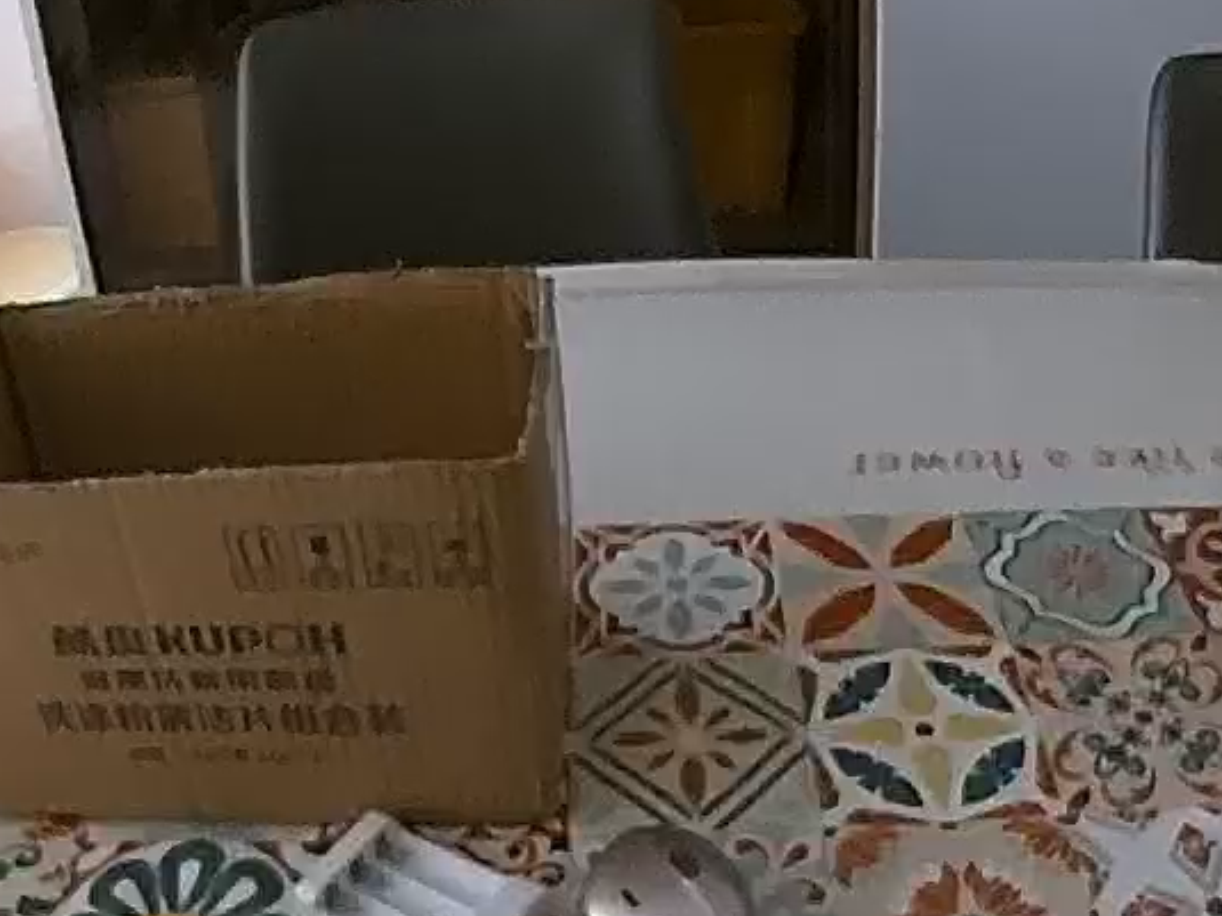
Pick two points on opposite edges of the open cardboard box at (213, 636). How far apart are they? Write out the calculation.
Actual size ≈ 20.6 cm
Edge pixels: (213, 291), (213, 823)
Size in the image = 823 - 291 = 532 px
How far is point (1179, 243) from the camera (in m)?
0.846
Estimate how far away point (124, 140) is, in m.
1.468
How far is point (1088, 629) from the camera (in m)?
0.558
